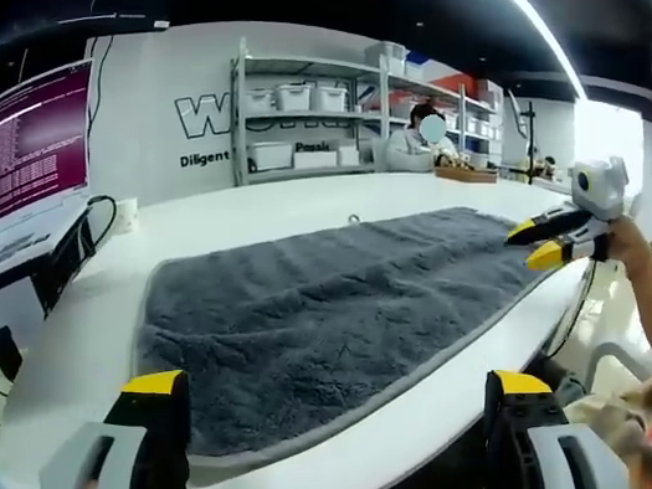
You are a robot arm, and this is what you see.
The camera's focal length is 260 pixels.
| which nearer the white counter at column 253, row 210 vs the spot at pixel column 420, row 227 | spot at pixel column 420, row 227 |
| which nearer the seated person at column 421, row 142 vs the towel at column 330, row 309 | towel |
| which nearer the spot at pixel column 381, row 112 vs the spot at pixel column 340, row 482 | spot at pixel column 340, row 482 |
